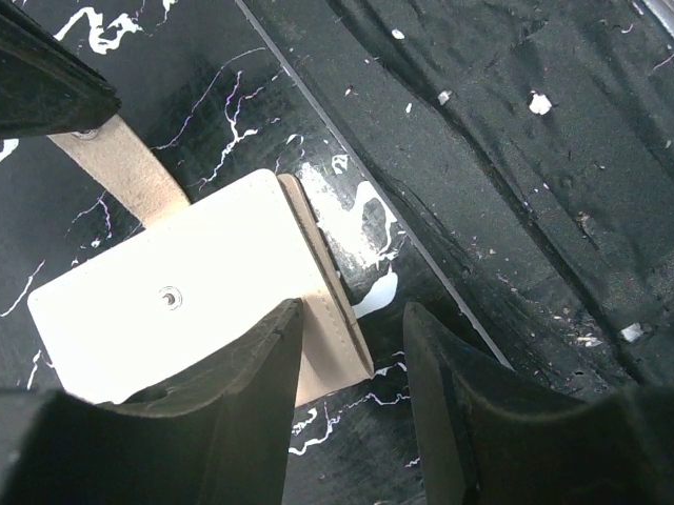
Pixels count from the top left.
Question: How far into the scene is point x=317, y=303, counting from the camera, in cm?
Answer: about 15.0 cm

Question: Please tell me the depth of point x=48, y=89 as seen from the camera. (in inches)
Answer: about 5.1 in

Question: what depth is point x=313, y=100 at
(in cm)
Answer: about 16.0 cm

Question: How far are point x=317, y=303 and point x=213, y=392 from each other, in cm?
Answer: about 7.7 cm

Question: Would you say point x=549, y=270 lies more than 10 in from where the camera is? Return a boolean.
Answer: false

